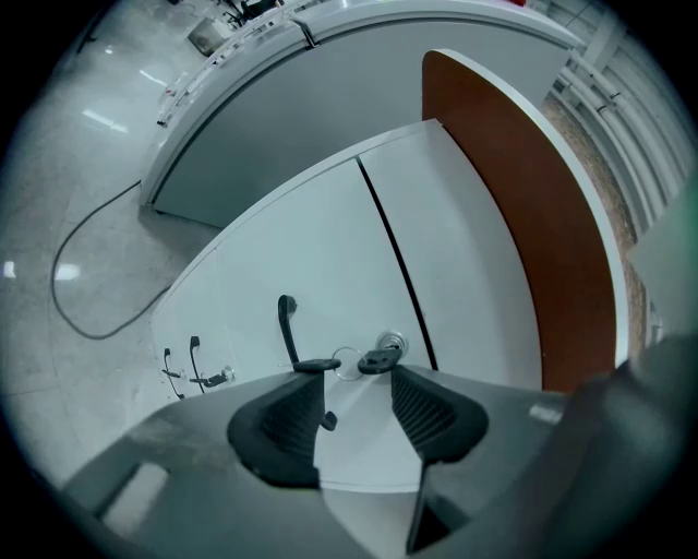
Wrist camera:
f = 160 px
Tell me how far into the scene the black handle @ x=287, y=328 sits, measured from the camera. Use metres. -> Depth: 0.118 m.
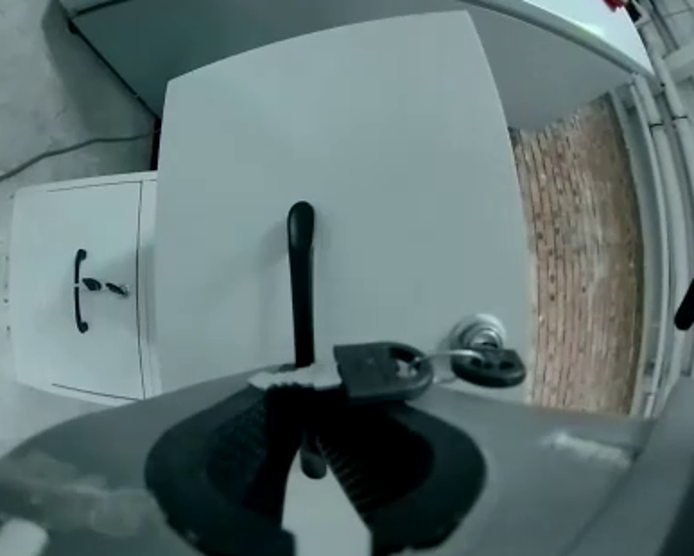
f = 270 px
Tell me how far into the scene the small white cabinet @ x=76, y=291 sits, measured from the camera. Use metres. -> Depth: 0.257 m.
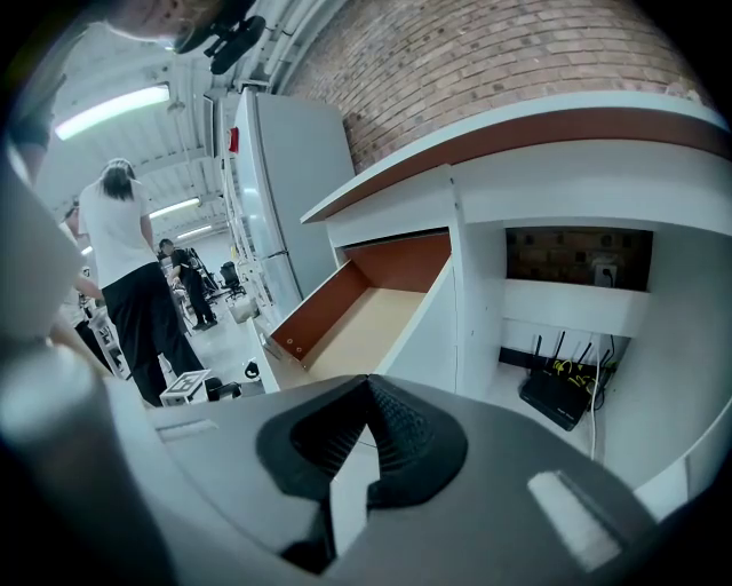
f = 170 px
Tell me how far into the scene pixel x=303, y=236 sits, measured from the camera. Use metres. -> Depth: 0.713 m.
